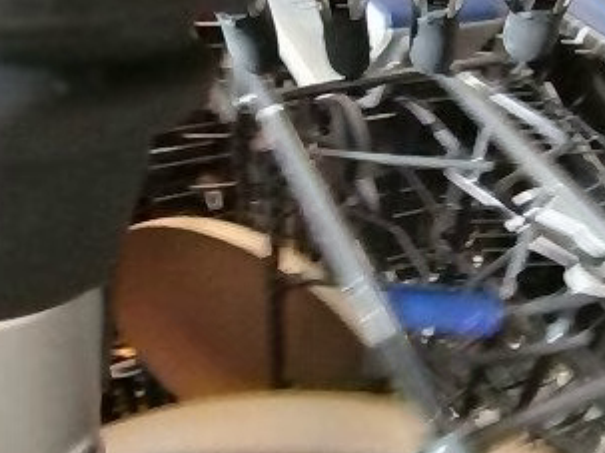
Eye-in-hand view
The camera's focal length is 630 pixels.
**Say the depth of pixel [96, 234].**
2.8in or so.

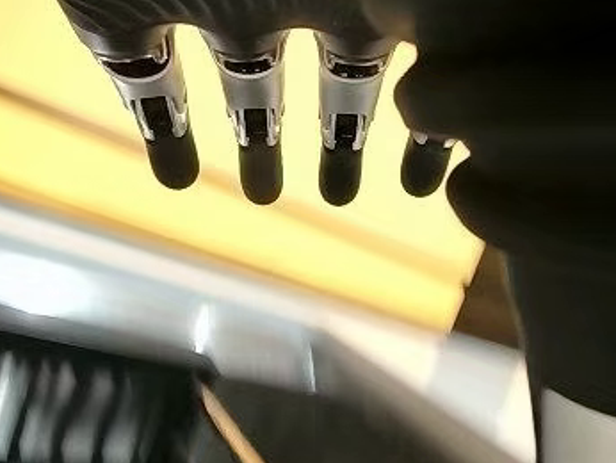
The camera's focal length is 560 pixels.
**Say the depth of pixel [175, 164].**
7.7in or so.

